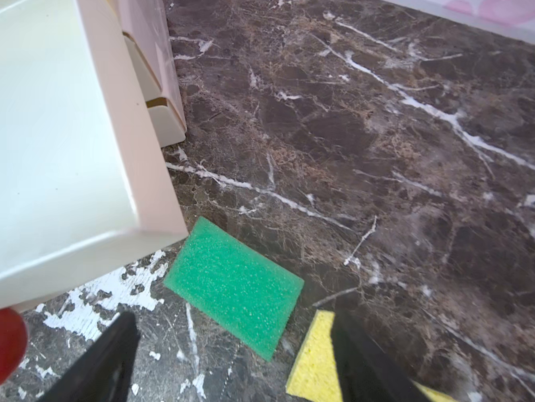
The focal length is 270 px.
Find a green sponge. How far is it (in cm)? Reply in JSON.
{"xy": [239, 287], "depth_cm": 24.3}
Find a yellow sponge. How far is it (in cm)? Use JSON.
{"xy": [313, 378], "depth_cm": 21.1}
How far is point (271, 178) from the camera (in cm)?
29.2
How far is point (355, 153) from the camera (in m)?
0.288
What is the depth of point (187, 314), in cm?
26.1
